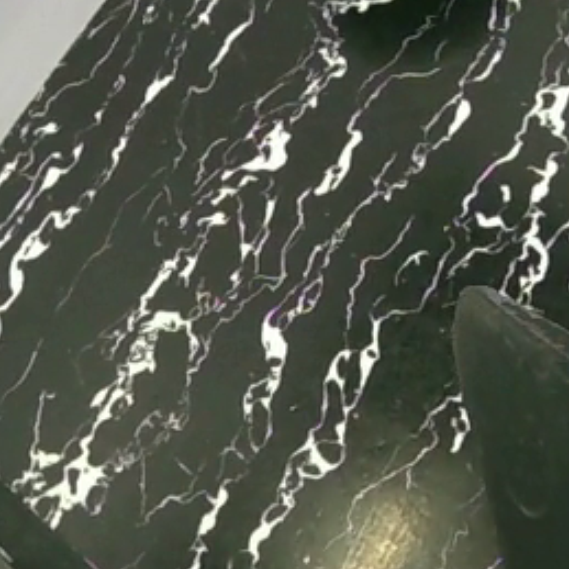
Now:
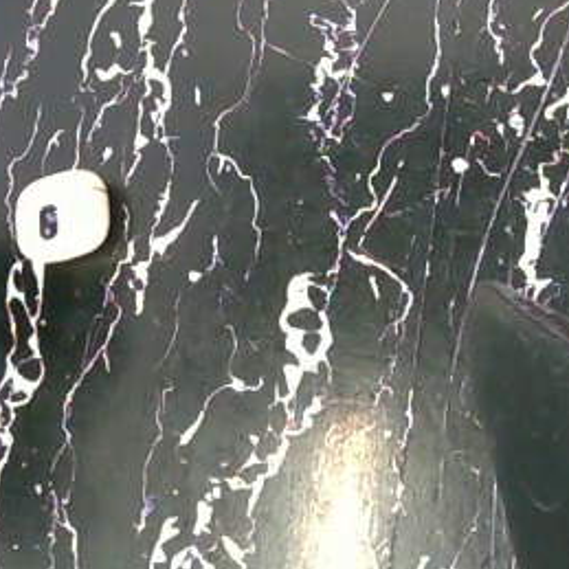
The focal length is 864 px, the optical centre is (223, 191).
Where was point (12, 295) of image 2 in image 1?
[331, 377]
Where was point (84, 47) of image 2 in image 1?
[471, 185]
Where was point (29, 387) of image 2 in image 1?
[324, 466]
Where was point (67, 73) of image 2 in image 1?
[446, 202]
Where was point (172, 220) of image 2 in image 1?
hidden
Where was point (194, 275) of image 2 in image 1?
hidden
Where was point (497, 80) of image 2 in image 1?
out of view
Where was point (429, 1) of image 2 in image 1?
out of view
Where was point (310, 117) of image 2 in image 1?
out of view
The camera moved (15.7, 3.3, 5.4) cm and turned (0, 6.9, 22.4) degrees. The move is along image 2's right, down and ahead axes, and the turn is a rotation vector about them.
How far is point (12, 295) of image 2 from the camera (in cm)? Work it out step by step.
In image 1: (331, 377)
Lens distortion: small
With the camera's turn undone = (331, 377) rotated by (0, -6.9, -22.4) degrees = (291, 340)
Disparity in x = 291 − 12 = 279 px
Pixels from centre = 291 − 223 = 68 px
Depth = (focal length × move right − pixels from centre × move ahead) ÷ disparity = (864 × 15.7 − 68 × 5.4) ÷ 279 = (13564.8 − 367.2) ÷ 279 = 13197.6 ÷ 279 = 47.3 cm
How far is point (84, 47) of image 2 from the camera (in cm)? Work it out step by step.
In image 1: (471, 185)
Lens distortion: small
With the camera's turn undone = (471, 185) rotated by (0, -6.9, -22.4) degrees = (344, 113)
Disparity in x = 344 − 84 = 260 px
Pixels from centre = 344 − 223 = 121 px
Depth = (focal length × move right − pixels from centre × move ahead) ÷ disparity = (864 × 15.7 − 121 × 5.4) ÷ 260 = (13564.8 − 653.4) ÷ 260 = 12911.4 ÷ 260 = 49.7 cm
